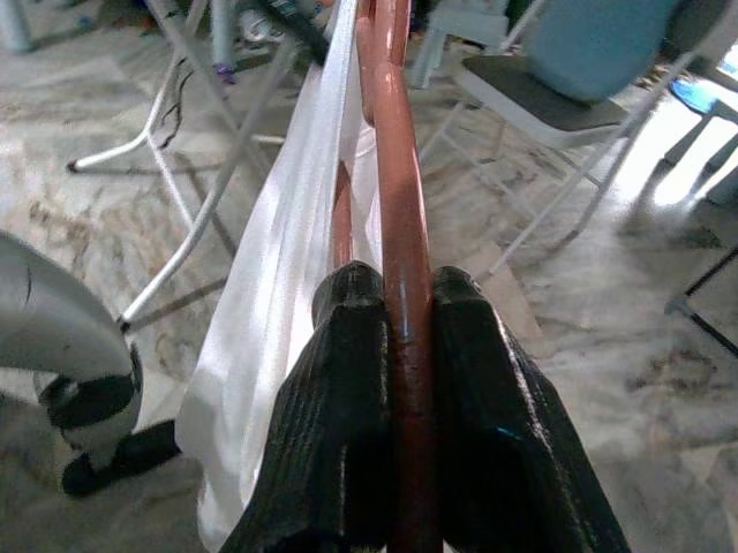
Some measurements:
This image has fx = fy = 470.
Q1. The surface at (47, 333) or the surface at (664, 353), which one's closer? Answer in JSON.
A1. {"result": "surface at (47, 333)"}

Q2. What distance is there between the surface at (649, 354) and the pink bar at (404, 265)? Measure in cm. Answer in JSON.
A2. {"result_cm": 122.9}

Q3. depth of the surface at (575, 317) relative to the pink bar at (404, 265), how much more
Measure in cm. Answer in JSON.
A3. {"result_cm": 105.6}

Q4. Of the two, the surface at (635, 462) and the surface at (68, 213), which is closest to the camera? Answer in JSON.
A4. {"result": "surface at (635, 462)"}

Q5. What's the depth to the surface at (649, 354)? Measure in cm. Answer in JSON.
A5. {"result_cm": 109.7}

